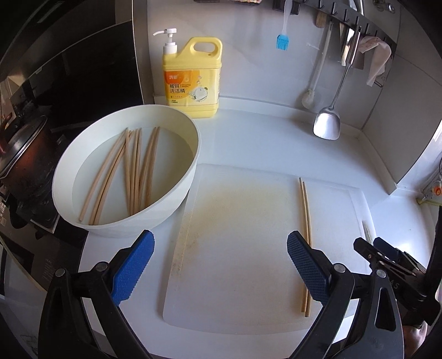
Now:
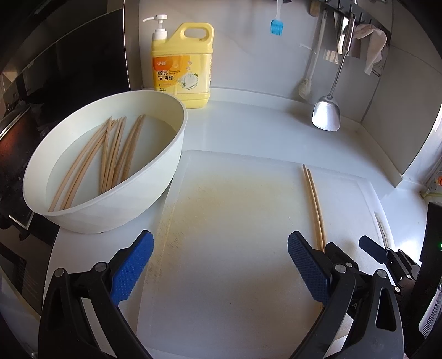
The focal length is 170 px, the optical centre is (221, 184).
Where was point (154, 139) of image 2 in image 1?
[170, 153]
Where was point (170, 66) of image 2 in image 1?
[181, 80]
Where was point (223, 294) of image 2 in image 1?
[229, 282]
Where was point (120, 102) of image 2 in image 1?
[135, 115]
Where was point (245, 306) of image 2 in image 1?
[245, 291]
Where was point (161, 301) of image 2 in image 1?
[183, 288]
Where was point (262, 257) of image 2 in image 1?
[260, 255]
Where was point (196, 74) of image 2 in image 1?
[206, 88]
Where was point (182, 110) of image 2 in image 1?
[196, 132]
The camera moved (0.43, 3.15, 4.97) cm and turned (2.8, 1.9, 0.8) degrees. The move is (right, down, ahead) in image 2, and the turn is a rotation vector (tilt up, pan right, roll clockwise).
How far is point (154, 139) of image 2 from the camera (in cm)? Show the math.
Match in image 1: (170, 153)
Lens distortion: too large to triangulate
Depth ≈ 25.6 cm
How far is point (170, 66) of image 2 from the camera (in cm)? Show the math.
Match in image 1: (181, 80)
Lens distortion: too large to triangulate
Depth ≈ 28.8 cm
